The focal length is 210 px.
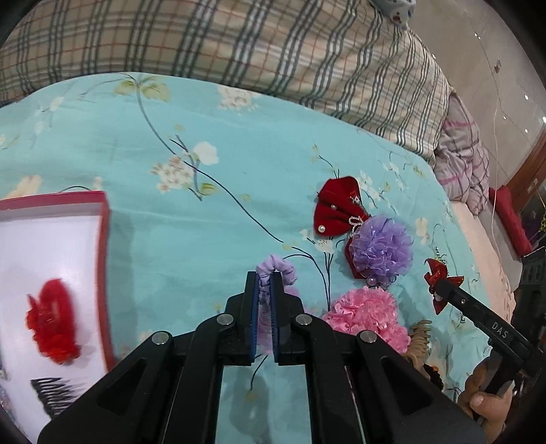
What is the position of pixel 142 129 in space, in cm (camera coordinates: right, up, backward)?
(-13.6, 10.7, -19.4)

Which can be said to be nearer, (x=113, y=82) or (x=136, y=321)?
(x=136, y=321)

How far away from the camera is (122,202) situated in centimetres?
17.1

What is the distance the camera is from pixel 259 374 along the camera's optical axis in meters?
0.144

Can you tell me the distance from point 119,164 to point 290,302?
0.684 ft

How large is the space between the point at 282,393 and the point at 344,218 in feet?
0.630

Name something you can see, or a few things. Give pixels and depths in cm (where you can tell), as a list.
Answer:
- red-rimmed white tray (102, 253): 13.3 cm
- purple tulle pompom (382, 248): 18.6 cm
- red velvet bow (336, 207): 23.1 cm
- black comb clip (55, 393)
- pink pompom (370, 314): 14.8 cm
- red fluffy scrunchie (51, 321)

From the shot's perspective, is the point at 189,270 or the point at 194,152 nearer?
the point at 189,270

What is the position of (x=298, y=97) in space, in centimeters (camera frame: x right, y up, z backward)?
(6.3, 22.7, -32.8)

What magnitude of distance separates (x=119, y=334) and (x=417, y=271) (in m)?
0.352

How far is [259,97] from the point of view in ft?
0.937

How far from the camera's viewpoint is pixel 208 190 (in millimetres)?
213

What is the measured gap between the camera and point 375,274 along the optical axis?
0.634 feet

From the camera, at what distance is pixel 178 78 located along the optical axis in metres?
0.228

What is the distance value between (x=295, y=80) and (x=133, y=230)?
0.335m

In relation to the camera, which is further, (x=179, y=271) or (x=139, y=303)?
(x=179, y=271)

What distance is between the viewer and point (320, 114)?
1.113 ft

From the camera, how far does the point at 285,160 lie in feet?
0.839
